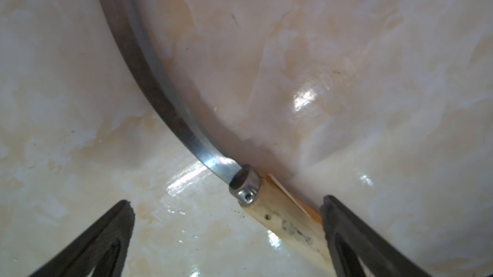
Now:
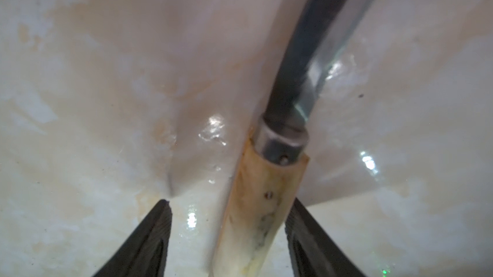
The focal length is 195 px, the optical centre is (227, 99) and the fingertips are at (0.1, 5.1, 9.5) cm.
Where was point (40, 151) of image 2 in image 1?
[53, 238]
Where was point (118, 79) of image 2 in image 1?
[112, 183]
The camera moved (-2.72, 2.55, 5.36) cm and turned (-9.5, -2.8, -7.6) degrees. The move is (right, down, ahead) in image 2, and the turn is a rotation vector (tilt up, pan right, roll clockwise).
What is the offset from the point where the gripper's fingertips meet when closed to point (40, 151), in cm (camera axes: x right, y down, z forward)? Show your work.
Match in image 1: (53, 238)
Lens distortion: small
Corrected for the turn = (53, 238) rotated by (9.5, 2.8, 7.6) degrees = (70, 170)
Parallax in x = 70 − 40 = 30 px
Pixels from centre = 70 − 227 = -157 px
Depth = (focal length × move right − pixels from centre × move ahead) / parallax = (195 × (-2.72) − (-157) × 5.36) / 30 = (-530.4 − (-841.52)) / 30 = 311.12 / 30 = 10.4 cm
Right of the camera ≈ -10.0 cm
Down from the camera ≈ 2.6 cm
From the fingertips = (right, down, depth) − fingertips = (-10.0, 2.6, 10.4) − (0.1, 5.1, 9.5) = (-10.1, -2.5, 0.9) cm
Between the fingers? no
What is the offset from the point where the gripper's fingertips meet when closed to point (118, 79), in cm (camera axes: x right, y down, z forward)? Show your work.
Match in image 1: (112, 183)
Lens distortion: small, but non-square pixels can throw off triangulation
Estimated depth ≈ 7.6 cm
Right of the camera = (x − centre x) × depth / focal length = (118 − 227) × 7.6 / 195 = -4.2 cm
Down from the camera = (y − centre y) × depth / focal length = (79 − 99) × 7.6 / 195 = -0.8 cm
From the fingertips = (right, down, depth) − fingertips = (-4.2, -0.8, 7.6) − (0.1, 5.1, 9.5) = (-4.3, -5.9, -1.9) cm
Between the fingers? no
